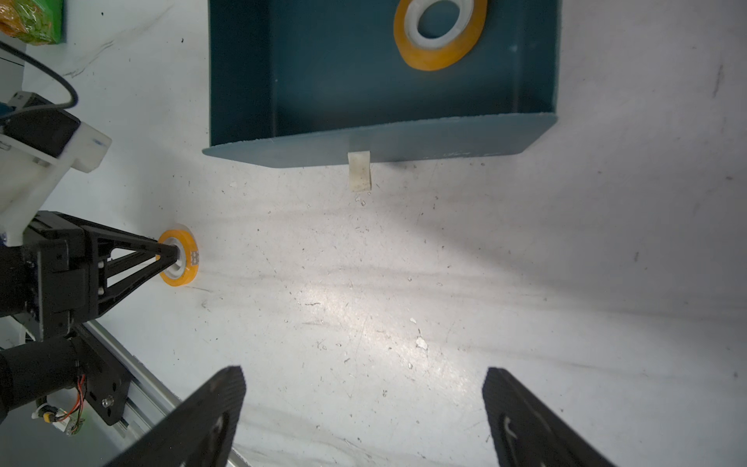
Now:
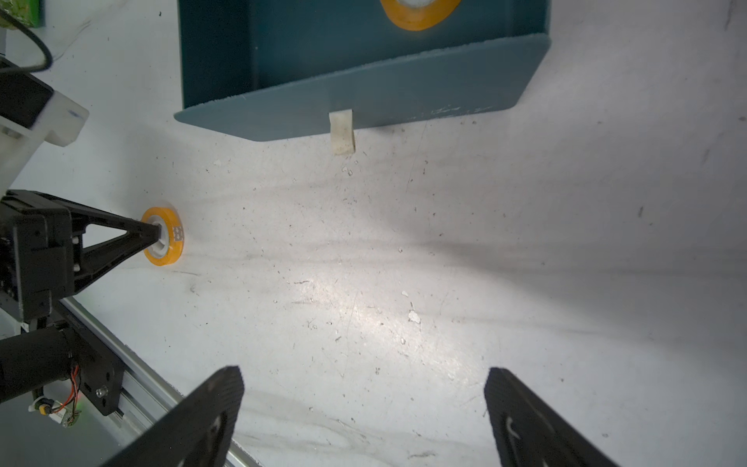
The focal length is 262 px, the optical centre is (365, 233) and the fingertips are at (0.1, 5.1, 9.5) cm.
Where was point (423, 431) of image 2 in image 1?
[428, 454]
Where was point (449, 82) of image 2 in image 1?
[463, 137]
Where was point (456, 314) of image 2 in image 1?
[462, 342]
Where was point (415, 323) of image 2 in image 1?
[422, 349]
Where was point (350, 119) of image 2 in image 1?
[368, 159]
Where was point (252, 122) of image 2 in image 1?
[274, 156]
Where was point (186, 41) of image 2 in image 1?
[215, 79]
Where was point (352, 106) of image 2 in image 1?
[370, 148]
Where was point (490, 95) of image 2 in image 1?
[499, 147]
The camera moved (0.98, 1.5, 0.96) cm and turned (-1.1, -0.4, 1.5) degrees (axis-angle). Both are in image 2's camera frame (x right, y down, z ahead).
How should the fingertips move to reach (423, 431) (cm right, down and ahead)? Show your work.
Same point in image 1: (428, 454)
Lens distortion: small, but non-square pixels can throw off triangulation
Depth ≈ 17.7 cm
Right of the camera ≈ 4.0 cm
Down from the camera ≈ 12.5 cm
From the fingertips = (right, down, depth) - fingertips = (4.0, 12.5, 17.7) - (0.1, 5.1, 9.5) = (3.9, 7.4, 8.2) cm
Between the fingers? no
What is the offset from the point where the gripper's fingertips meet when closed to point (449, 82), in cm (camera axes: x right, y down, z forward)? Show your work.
Same point in image 1: (463, 137)
Lens distortion: small
Corrected for the turn = (463, 137) rotated by (1.1, 0.4, -1.5) degrees = (463, 128)
Parallax in y = 128 - 82 = 46 px
Pixels from centre = 128 - 233 = -105 px
Depth = (focal length · move down - pixels from centre · move ahead) / parallax = (262 · 1.5 - (-105) · 0.96) / 46 = (393 - (-100.8)) / 46 = 493.8 / 46 = 10.7 cm
Right of the camera ≈ 3.4 cm
Down from the camera ≈ -5.8 cm
From the fingertips = (right, down, depth) - fingertips = (3.4, -5.8, 10.7) - (0.1, 5.1, 9.5) = (3.3, -10.9, 1.2) cm
Between the fingers? no
